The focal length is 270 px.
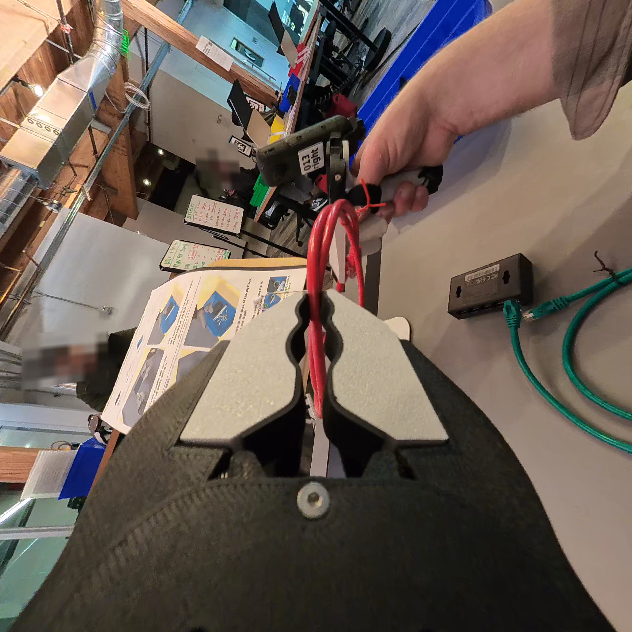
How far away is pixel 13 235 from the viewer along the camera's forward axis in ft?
10.468

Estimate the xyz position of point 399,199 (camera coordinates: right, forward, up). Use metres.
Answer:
(0.088, 0.281, 0.123)

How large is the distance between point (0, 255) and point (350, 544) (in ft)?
15.887

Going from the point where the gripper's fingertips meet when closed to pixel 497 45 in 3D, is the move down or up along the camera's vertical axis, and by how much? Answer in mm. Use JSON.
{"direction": "up", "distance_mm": 193}

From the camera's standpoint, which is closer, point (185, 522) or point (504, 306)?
point (185, 522)

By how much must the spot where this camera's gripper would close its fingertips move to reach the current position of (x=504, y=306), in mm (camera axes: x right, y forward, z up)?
(198, 137, 0)

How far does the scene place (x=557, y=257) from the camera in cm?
27.5

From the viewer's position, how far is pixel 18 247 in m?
3.242

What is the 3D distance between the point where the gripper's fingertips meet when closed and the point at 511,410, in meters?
0.262

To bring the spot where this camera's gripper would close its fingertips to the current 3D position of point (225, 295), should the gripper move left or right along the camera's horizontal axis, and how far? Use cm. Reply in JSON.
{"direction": "left", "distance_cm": 15.1}

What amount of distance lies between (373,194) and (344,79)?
4.489m

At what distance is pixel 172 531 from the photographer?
4.5cm

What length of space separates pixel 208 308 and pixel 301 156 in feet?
0.889

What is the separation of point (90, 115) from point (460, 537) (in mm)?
4583

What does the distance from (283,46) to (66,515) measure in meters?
6.313

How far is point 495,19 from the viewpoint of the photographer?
19.8 cm

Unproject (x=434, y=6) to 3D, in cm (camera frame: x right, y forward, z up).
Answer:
(19.8, 44.2, 51.6)

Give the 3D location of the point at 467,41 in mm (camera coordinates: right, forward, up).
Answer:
(120, 210, 217)

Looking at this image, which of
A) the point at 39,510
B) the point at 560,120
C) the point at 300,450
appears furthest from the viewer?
the point at 39,510

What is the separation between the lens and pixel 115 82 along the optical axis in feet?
12.929

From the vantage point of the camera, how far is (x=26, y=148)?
2.450 metres

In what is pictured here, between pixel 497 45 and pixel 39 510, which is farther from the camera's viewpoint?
pixel 39 510

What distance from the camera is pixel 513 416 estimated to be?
270 mm

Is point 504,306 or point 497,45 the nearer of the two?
point 497,45

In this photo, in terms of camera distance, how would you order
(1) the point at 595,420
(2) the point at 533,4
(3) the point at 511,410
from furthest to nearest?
(3) the point at 511,410 > (1) the point at 595,420 > (2) the point at 533,4

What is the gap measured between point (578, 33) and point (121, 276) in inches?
196.40

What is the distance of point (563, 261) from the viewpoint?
27.0 centimetres
